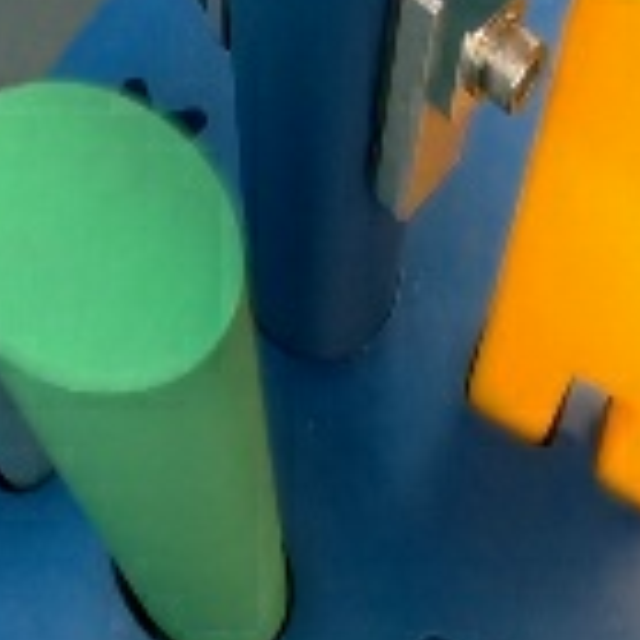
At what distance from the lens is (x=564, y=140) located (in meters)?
0.119

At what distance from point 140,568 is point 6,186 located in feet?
0.179

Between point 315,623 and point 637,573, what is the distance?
0.072 metres

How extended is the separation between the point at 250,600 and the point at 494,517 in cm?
6.5

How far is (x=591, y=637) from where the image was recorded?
16.3cm

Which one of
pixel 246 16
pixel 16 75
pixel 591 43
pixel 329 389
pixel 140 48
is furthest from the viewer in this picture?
pixel 16 75

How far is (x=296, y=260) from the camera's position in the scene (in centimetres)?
17.5

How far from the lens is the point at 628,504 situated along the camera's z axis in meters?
0.175

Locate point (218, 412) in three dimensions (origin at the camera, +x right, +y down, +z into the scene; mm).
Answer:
(-12, 8, 85)

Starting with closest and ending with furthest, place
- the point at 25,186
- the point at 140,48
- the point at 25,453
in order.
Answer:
the point at 25,186 → the point at 25,453 → the point at 140,48

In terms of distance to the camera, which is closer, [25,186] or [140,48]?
[25,186]

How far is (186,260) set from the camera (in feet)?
0.261

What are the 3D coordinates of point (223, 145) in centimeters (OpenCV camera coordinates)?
(-2.9, -4.0, 21.6)

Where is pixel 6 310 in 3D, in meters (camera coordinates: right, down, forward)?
(-0.034, -0.001, 0.077)

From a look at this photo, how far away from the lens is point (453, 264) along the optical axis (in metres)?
0.200

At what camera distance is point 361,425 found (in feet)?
0.598

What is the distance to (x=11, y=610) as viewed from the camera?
165 millimetres

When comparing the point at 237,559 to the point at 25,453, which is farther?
the point at 25,453

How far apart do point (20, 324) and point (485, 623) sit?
122 mm

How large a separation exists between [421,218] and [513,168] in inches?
1.22

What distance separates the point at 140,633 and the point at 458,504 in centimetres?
7.6

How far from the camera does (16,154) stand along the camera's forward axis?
0.279ft
